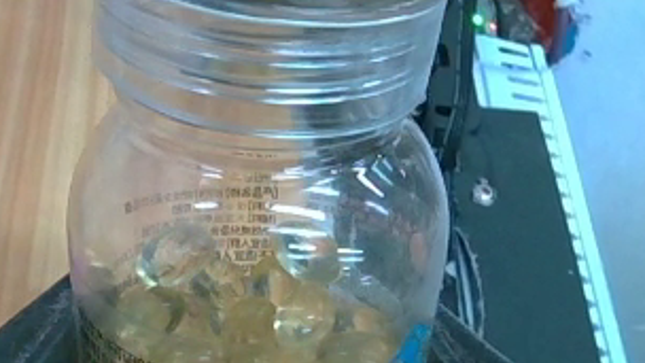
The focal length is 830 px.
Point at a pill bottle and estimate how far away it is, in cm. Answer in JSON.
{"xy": [259, 198], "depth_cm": 9.0}
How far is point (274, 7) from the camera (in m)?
0.077
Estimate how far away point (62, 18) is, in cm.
35.7
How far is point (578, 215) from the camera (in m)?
0.361
